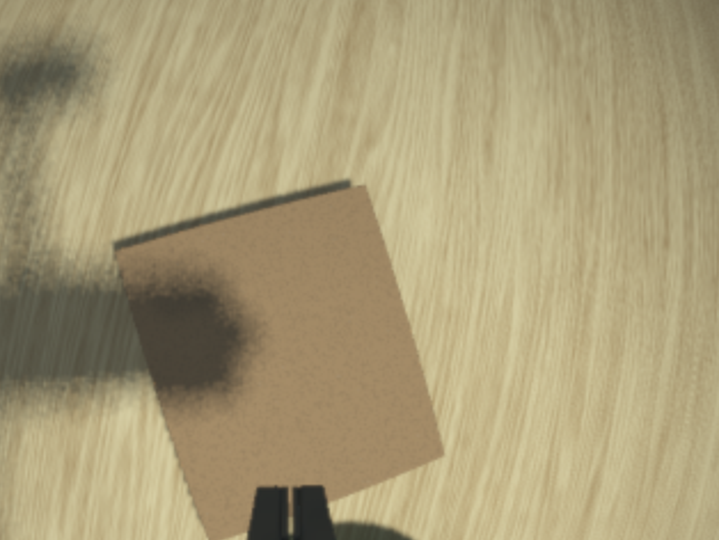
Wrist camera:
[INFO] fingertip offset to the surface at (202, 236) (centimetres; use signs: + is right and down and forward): -5, -6, +17
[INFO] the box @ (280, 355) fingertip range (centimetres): 15
